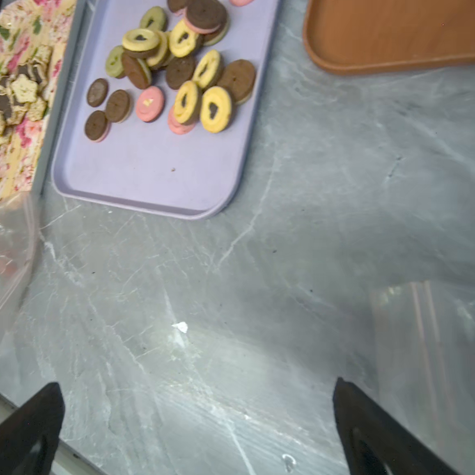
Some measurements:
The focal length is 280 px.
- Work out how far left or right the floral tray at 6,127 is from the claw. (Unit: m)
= left 0.267
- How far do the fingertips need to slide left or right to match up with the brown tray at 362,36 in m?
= right 0.106
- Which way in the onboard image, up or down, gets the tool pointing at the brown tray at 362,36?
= up
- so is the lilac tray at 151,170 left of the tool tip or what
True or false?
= True.
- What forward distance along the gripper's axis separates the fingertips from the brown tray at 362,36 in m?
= 0.157
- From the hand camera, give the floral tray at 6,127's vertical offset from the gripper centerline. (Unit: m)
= up 0.048
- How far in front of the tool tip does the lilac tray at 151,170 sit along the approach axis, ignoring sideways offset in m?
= 0.190
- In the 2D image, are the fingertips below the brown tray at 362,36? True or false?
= True.
